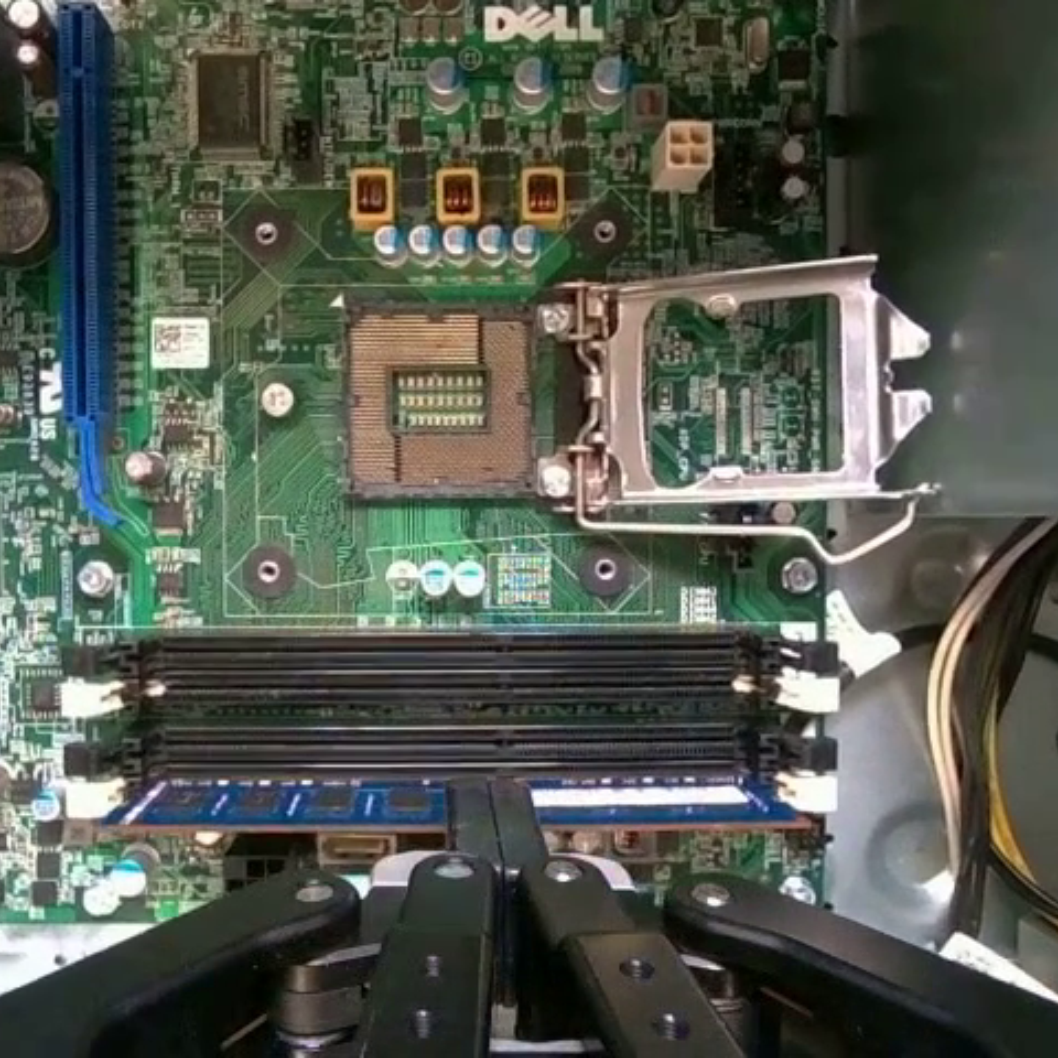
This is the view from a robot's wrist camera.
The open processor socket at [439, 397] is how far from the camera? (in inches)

Depth: 7.6 in.

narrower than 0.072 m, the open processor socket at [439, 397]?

yep

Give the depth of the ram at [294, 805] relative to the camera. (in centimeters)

17.9 cm from the camera.

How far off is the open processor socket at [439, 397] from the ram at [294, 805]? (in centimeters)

~9.2 cm

